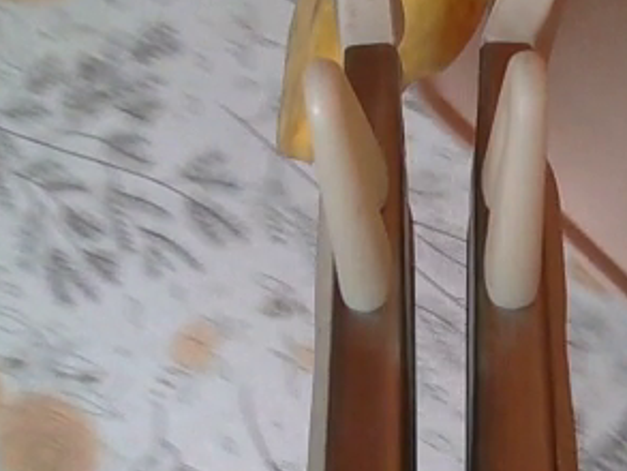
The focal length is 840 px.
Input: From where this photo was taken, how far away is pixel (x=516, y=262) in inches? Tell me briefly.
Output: Looks like 3.0 inches.
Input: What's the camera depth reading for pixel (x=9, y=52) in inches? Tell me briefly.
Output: About 12.7 inches from the camera.
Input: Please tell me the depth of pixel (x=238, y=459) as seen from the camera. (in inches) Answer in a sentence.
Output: I'd estimate 11.5 inches.
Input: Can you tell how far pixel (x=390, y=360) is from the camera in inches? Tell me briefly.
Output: 3.1 inches or so.
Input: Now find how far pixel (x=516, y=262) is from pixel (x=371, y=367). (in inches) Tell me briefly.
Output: Somewhere around 0.7 inches.
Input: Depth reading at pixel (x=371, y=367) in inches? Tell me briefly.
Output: Somewhere near 3.1 inches.
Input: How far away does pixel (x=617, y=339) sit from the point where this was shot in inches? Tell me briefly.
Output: Somewhere near 10.6 inches.
